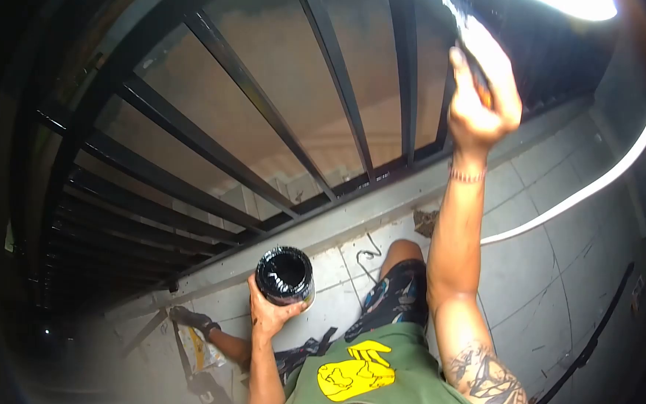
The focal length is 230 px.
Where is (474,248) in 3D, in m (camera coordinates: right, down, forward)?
(0.190, 0.056, 0.235)

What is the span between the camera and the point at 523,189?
0.646 m

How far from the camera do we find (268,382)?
313mm

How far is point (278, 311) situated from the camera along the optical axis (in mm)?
363

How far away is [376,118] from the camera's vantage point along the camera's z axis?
126.2 cm

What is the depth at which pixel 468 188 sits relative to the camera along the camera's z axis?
0.206 metres

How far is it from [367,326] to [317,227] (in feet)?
1.107

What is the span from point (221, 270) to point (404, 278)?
25.29 inches

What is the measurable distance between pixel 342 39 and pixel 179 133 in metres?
1.100

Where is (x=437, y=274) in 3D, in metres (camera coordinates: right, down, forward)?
(0.155, 0.097, 0.268)

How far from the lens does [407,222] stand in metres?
0.763

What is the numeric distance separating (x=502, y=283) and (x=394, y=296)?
0.456m

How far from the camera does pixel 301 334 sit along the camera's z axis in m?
0.738

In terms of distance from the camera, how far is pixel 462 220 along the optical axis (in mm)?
224

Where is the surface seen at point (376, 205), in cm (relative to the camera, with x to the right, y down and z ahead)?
(16.2, 1.1, 68.2)

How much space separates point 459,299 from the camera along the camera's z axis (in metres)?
0.245
